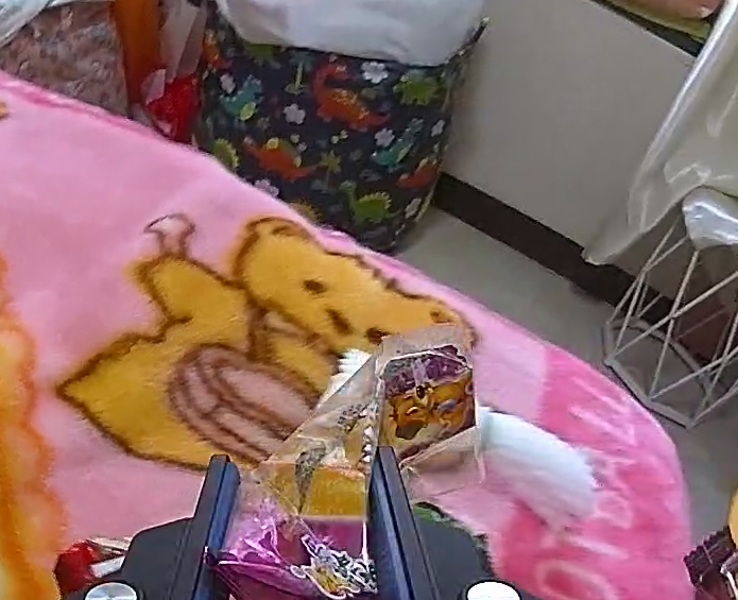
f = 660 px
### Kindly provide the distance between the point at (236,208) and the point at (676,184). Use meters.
1.131 meters

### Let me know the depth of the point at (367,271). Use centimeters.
40.5 centimeters

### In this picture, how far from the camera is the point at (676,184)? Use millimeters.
1243 millimeters

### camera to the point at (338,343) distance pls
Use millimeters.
338 millimeters

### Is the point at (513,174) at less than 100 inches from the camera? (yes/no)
yes

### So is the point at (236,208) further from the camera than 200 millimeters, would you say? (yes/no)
yes

